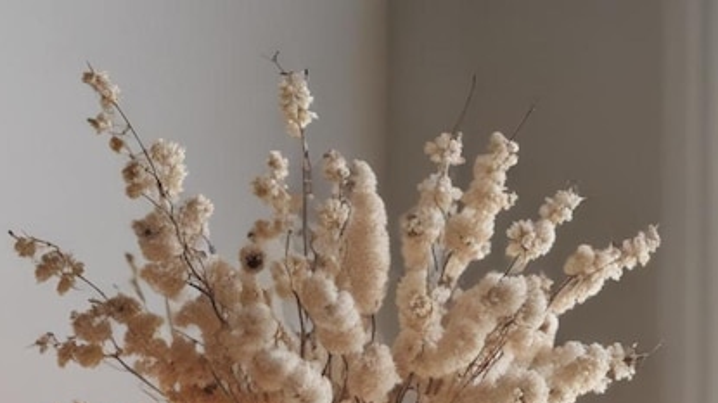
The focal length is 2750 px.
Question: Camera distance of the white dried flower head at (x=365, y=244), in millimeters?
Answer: 1819

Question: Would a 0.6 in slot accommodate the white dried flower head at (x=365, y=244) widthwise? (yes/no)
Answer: No

